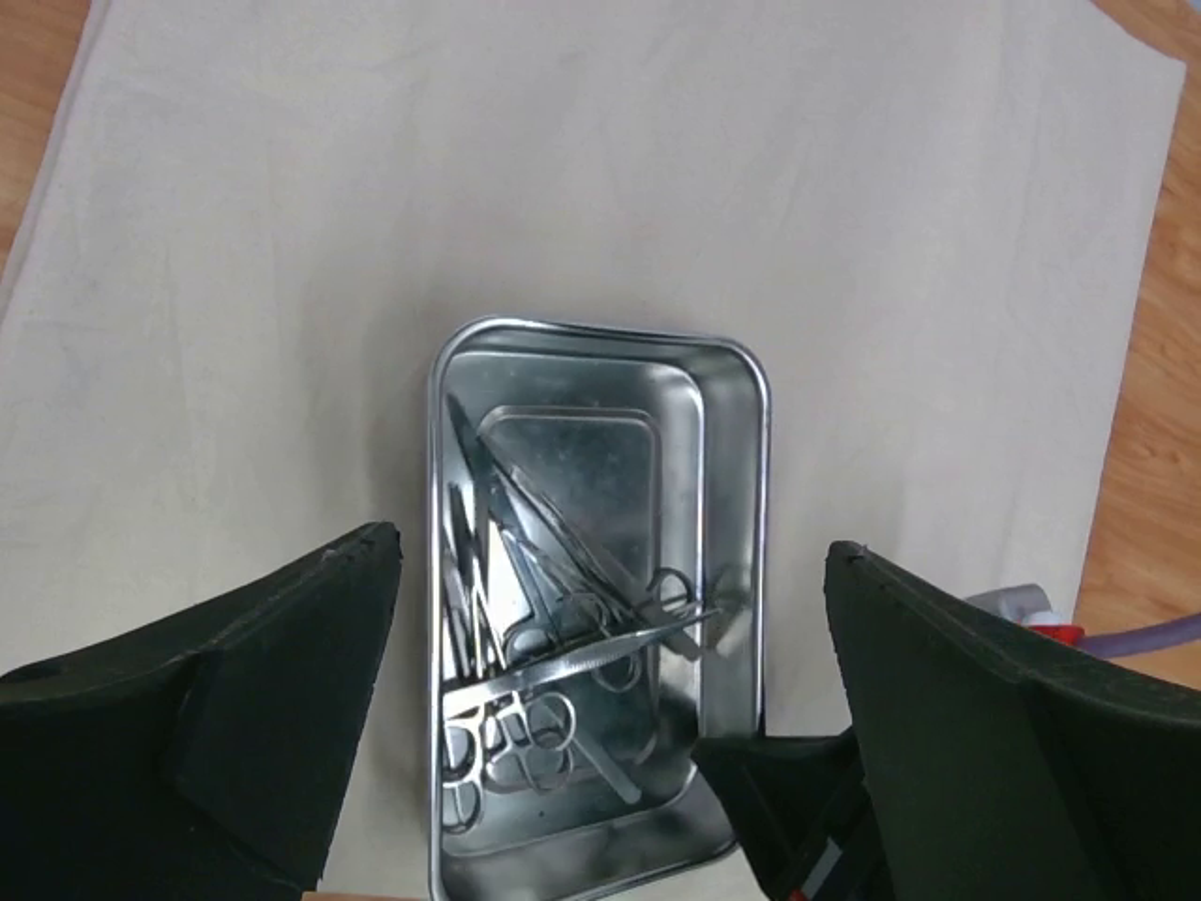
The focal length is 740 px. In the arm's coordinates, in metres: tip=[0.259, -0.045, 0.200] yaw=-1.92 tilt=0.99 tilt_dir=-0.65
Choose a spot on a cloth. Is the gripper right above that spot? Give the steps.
Cloth: at (894, 196)
Where the gripper would land: (442, 515)
Offset right in the picture: about 0.257 m
Offset up in the picture: about 0.189 m
Picture right, in the arm's axes = (cos(yaw), sin(yaw)) = (cos(-1.92), sin(-1.92)) = (-0.342, -0.940)
Picture up, in the arm's axes = (-sin(yaw), cos(yaw)) = (0.940, -0.342)
Move = offset right * picture right + offset up * picture up = 0.257 * (-0.342, -0.940) + 0.189 * (0.940, -0.342) = (0.090, -0.306) m
New position = tip + move = (0.259, -0.045) + (0.090, -0.306) = (0.349, -0.351) m
Length of the move = sqrt(0.090^2 + (-0.306)^2) = 0.319 m
Lined up (within 0.02 m)? 0.319 >= 0.02, so no
